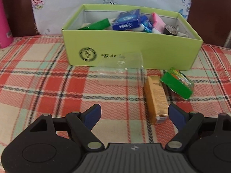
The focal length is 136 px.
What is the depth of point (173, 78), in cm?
22.6
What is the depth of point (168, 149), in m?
0.057
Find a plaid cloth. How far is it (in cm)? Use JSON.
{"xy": [44, 88], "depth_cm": 22.4}
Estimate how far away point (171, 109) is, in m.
0.129
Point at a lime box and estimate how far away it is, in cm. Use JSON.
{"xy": [132, 51], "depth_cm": 25.7}
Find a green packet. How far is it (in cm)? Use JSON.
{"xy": [178, 84], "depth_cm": 22.3}
